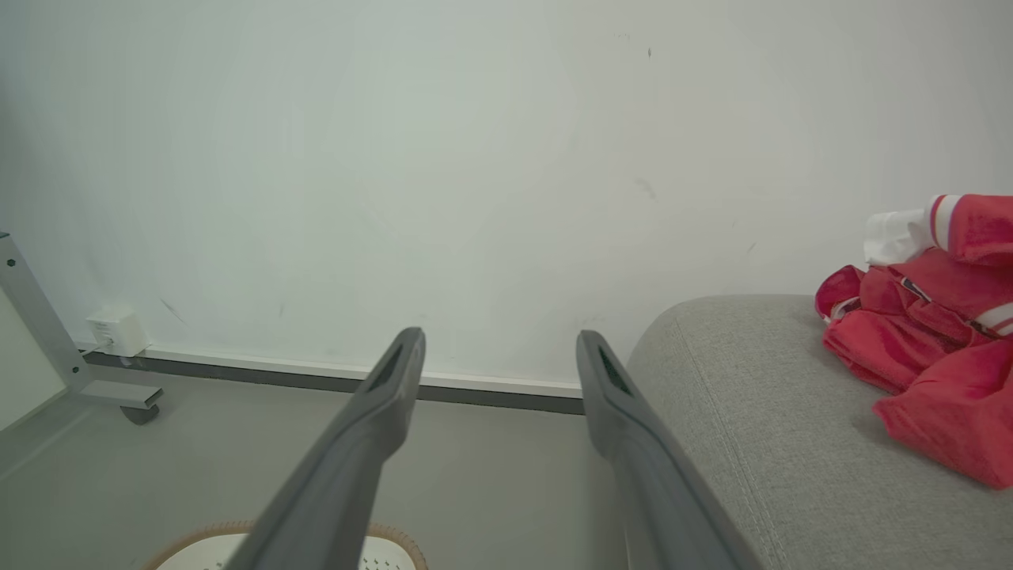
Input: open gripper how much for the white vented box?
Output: approximately 0.098m
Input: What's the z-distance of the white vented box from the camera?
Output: approximately 0.764m
